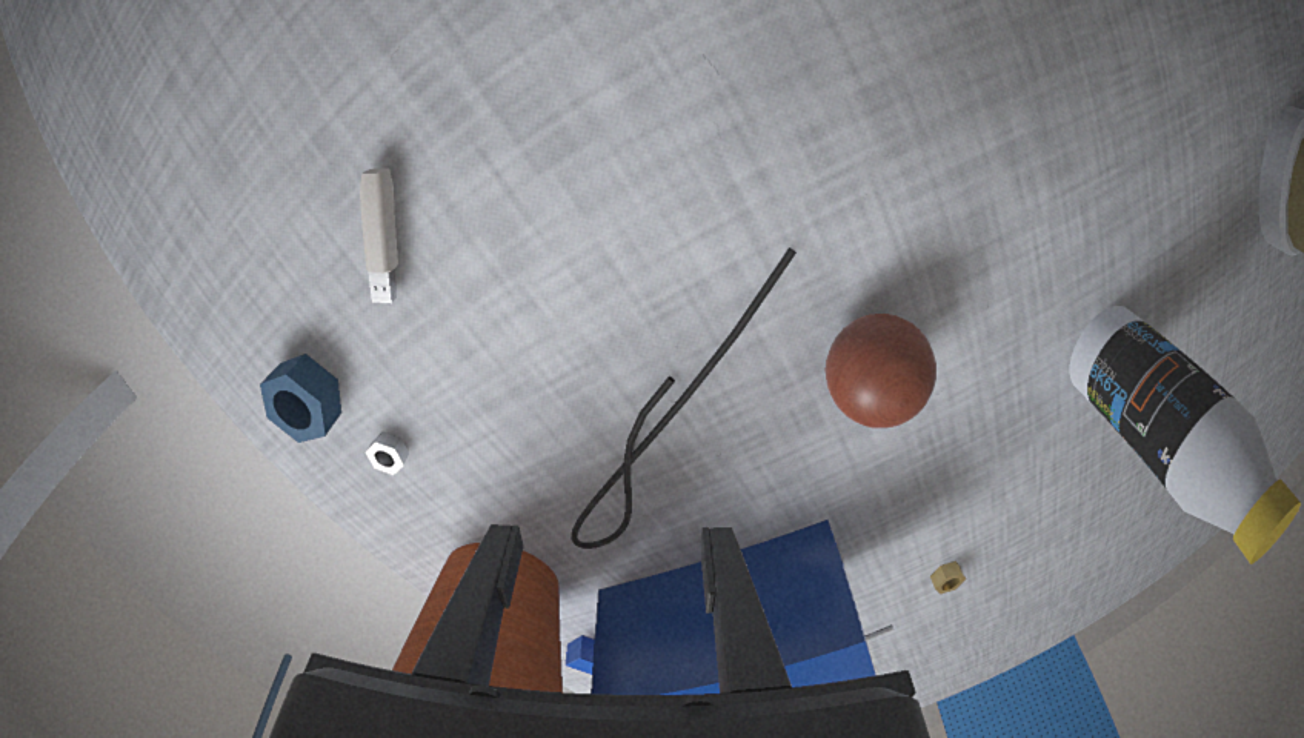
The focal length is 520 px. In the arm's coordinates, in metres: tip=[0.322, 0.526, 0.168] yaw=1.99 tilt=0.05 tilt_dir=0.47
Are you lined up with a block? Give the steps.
Block: at (678, 634)
Spot straight below the gripper: (623, 361)
Gap right in the image ≈ 0.022 m
Gap up in the image ≈ -0.126 m
Image right, in the arm's axes = (cos(yaw), sin(yaw)) = (cos(1.99), sin(1.99)) = (-0.407, 0.913)
Image up, in the arm's axes = (-sin(yaw), cos(yaw)) = (-0.913, -0.407)
Move = gap right × image right + gap up × image up = 0.022 × (-0.407, 0.913) + (-0.126) × (-0.913, -0.407) = (0.106, 0.071) m
New position = tip + move = (0.322, 0.526) + (0.106, 0.071) = (0.428, 0.597) m
Length of the move = √(0.106² + 0.071²) = 0.128 m
Lined up (within 0.02 m)? 0.128 ≥ 0.02, so no
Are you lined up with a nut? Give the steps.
Nut: at (385, 458)
Spot straight below the gripper: (623, 361)
Gap right in the image ≈ -0.110 m
Gap up in the image ≈ -0.047 m
Image right, in the arm's axes = (cos(yaw), sin(yaw)) = (cos(1.99), sin(1.99)) = (-0.407, 0.913)
Image up, in the arm's axes = (-sin(yaw), cos(yaw)) = (-0.913, -0.407)
Move = gap right × image right + gap up × image up = -0.110 × (-0.407, 0.913) + (-0.047) × (-0.913, -0.407) = (0.088, -0.081) m
New position = tip + move = (0.322, 0.526) + (0.088, -0.081) = (0.410, 0.445) m
Length of the move = √(0.088² + (-0.081)²) = 0.120 m
Lined up (within 0.02 m)? 0.120 ≥ 0.02, so no
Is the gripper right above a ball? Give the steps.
Ball: at (880, 371)
Spot straight below the gripper: (623, 361)
Gap right in the image ≈ 0.081 m
Gap up in the image ≈ 0.017 m
Image right, in the arm's axes = (cos(yaw), sin(yaw)) = (cos(1.99), sin(1.99)) = (-0.407, 0.913)
Image up, in the arm's axes = (-sin(yaw), cos(yaw)) = (-0.913, -0.407)
Move = gap right × image right + gap up × image up = 0.081 × (-0.407, 0.913) + 0.017 × (-0.913, -0.407) = (-0.048, 0.067) m
New position = tip + move = (0.322, 0.526) + (-0.048, 0.067) = (0.274, 0.593) m
Length of the move = √((-0.048)² + 0.067²) = 0.082 m
Lined up (within 0.02 m)? 0.082 ≥ 0.02, so no
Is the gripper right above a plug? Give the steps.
Plug: at (379, 232)
Spot straight below the gripper: (623, 361)
Gap right in the image ≈ -0.079 m
Gap up in the image ≈ 0.057 m
Image right, in the arm's axes = (cos(yaw), sin(yaw)) = (cos(1.99), sin(1.99)) = (-0.407, 0.913)
Image up, in the arm's axes = (-sin(yaw), cos(yaw)) = (-0.913, -0.407)
Move = gap right × image right + gap up × image up = -0.079 × (-0.407, 0.913) + 0.057 × (-0.913, -0.407) = (-0.020, -0.095) m
New position = tip + move = (0.322, 0.526) + (-0.020, -0.095) = (0.302, 0.431) m
Length of the move = √((-0.020)² + (-0.095)²) = 0.097 m
Lined up (within 0.02 m)? 0.097 ≥ 0.02, so no
